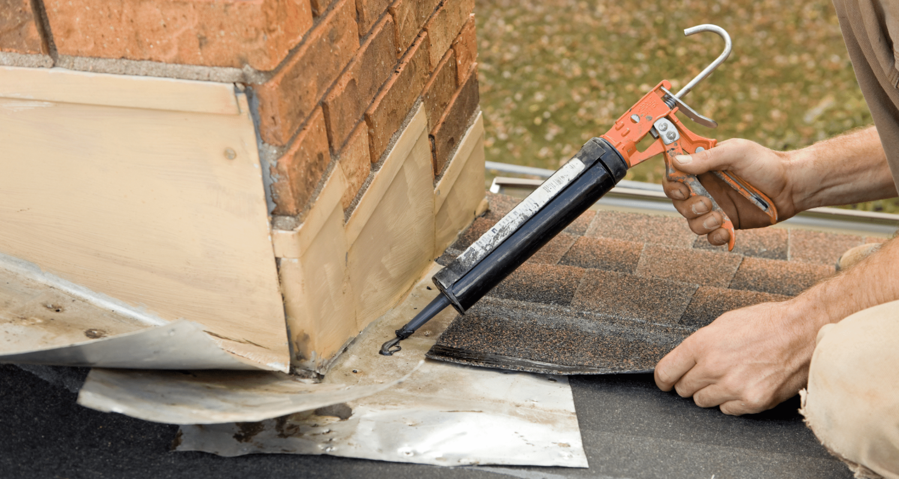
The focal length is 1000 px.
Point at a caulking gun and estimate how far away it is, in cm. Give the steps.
Location: (582, 194)
Edge pixels: (380, 351), (728, 54)
Span in the image = sqrt((728 - 380)^2 + (351 - 54)^2) = 458 px
Real span ≈ 46.0 cm
Depth = focal length * real span / span in the image = 1000 * 46.0 / 458 = 100.4 cm
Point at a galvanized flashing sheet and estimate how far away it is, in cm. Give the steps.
Location: (417, 409)
Edge pixels: (180, 430), (572, 405)
Span in the image = sqrt((572 - 180)^2 + (430 - 405)^2) = 393 px
Real span ≈ 35.1 cm
Depth = focal length * real span / span in the image = 1000 * 35.1 / 393 = 89.3 cm
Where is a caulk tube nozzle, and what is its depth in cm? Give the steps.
Location: (415, 324)
Edge pixels: (381, 353), (446, 297)
Span in the image = sqrt((446 - 381)^2 + (353 - 297)^2) = 86 px
Real span ≈ 8.6 cm
Depth = focal length * real span / span in the image = 1000 * 8.6 / 86 = 100.0 cm
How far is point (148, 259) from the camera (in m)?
0.910
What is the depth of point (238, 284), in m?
0.896
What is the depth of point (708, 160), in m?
1.087
